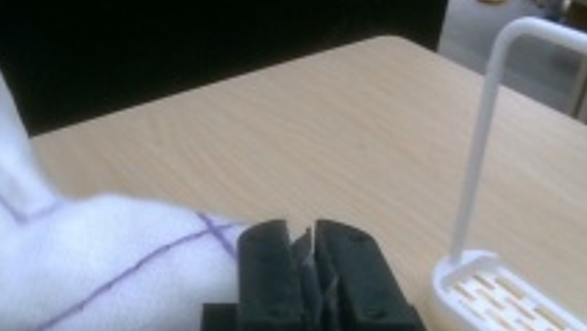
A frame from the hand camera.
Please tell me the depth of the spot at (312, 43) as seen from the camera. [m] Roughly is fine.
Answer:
The depth is 1.58 m.
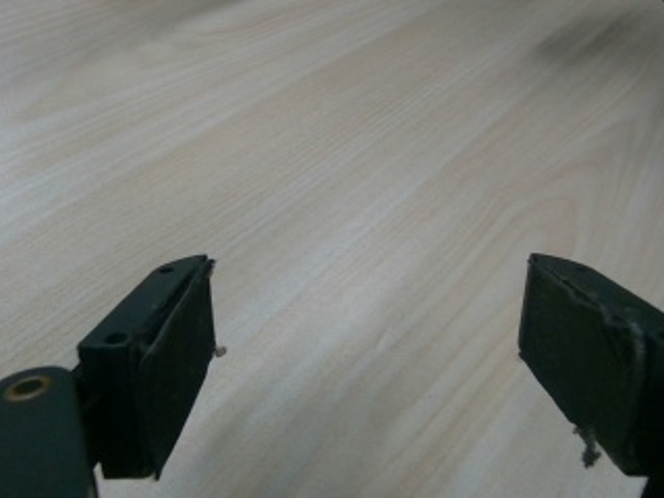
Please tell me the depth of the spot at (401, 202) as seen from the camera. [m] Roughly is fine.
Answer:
The depth is 0.18 m.
